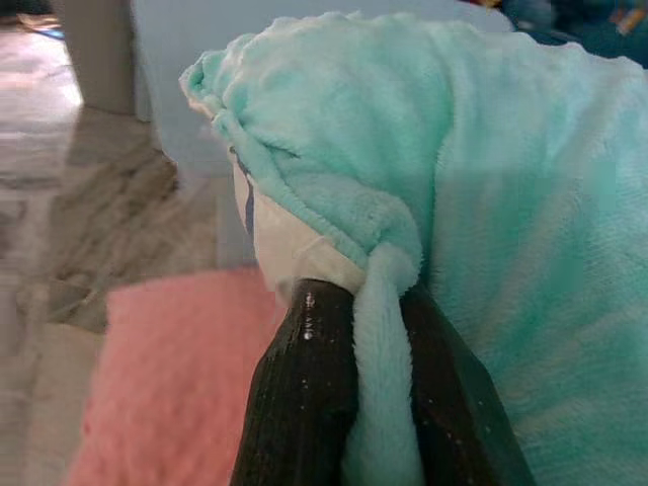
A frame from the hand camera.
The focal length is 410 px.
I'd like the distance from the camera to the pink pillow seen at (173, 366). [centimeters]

35.8 cm

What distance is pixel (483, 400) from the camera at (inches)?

2.4 in

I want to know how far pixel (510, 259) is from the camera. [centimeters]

9.8 cm

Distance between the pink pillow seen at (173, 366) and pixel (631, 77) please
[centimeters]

36.1 cm

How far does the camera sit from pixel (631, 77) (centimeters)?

12.5 cm

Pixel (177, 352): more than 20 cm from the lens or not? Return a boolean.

true

